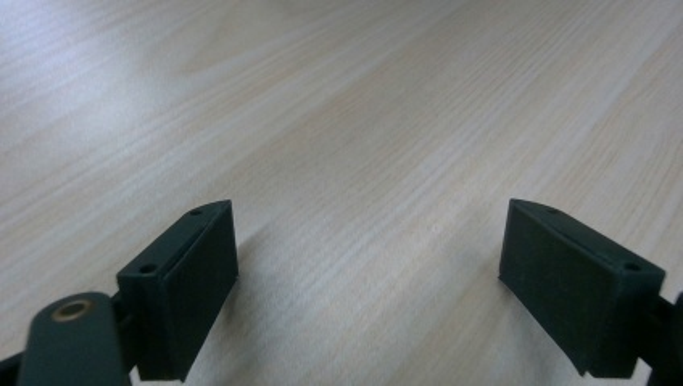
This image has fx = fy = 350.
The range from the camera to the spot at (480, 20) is 17.0 centimetres.
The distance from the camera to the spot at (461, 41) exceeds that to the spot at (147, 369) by 9.8 centimetres.
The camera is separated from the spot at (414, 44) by 16.0 centimetres.
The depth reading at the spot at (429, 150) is 13.0 centimetres.
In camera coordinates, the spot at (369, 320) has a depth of 9.9 centimetres.
